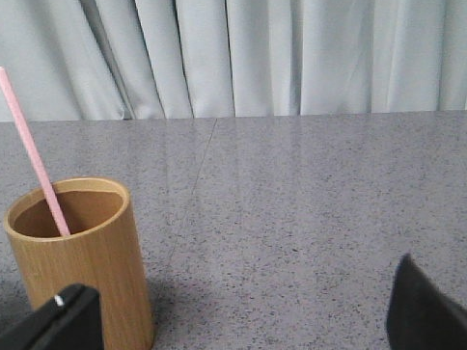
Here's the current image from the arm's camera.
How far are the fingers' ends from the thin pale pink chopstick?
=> 29.8 centimetres
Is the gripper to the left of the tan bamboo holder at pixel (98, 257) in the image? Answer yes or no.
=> no
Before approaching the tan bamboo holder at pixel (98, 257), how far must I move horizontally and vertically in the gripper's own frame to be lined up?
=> 8.9 centimetres left, 7.9 centimetres down
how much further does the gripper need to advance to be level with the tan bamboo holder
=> 16.8 centimetres
